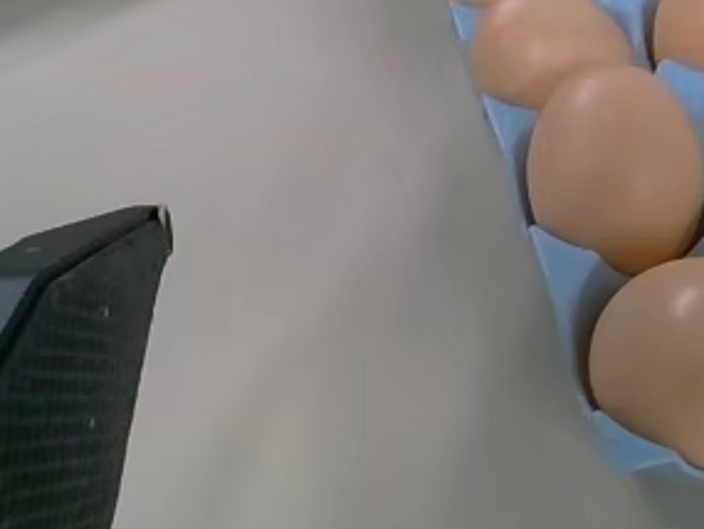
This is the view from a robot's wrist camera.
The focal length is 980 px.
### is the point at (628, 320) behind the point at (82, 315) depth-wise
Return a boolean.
True

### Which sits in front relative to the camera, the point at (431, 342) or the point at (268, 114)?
It's the point at (431, 342).

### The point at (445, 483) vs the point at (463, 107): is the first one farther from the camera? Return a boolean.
False

